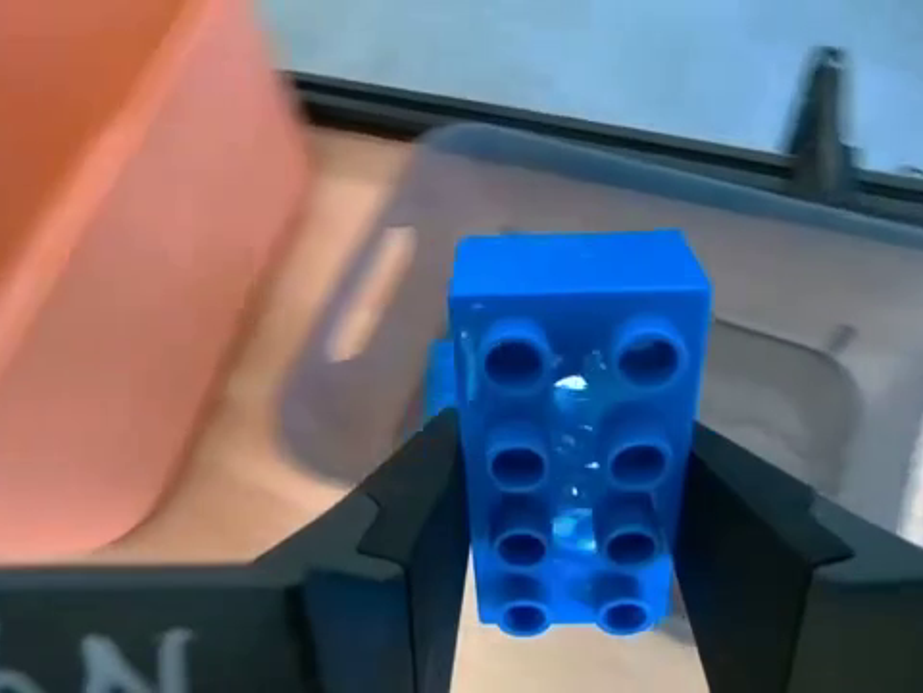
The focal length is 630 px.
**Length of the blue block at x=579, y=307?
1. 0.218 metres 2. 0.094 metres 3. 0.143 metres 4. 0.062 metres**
4

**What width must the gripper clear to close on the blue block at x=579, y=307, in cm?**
3.1 centimetres

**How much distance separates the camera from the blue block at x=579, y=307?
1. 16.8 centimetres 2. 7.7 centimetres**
2

